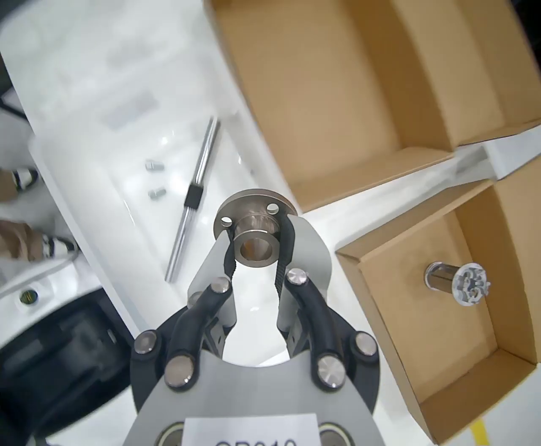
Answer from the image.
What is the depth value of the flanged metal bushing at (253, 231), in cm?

11.6

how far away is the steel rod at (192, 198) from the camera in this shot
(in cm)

26.9

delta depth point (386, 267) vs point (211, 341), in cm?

22.7

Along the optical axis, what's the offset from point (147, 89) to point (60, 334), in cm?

23.3

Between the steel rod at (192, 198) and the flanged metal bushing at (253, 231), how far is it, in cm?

17.9

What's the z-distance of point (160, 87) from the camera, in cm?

27.2

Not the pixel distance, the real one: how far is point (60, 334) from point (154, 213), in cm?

53.4

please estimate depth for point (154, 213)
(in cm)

27.9

